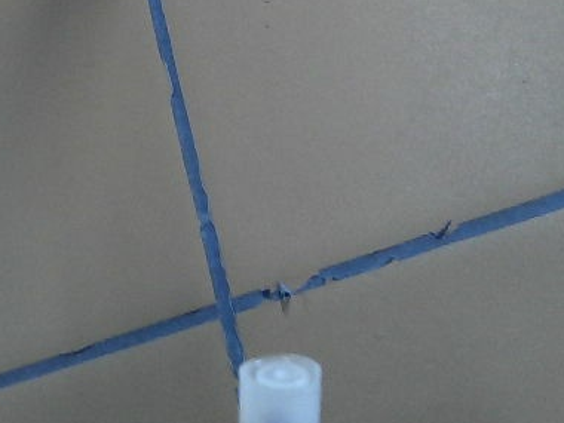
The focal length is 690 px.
<question>Identify the one closer to the camera: point 497,407 or point 43,189.</question>
<answer>point 497,407</answer>
<question>distance point 248,51 and point 181,126
(Unit: meters) Digits only.</question>
<answer>0.070</answer>
<question>Work out which of point 457,218 and point 181,126 is closer to the camera.</question>
<answer>point 457,218</answer>
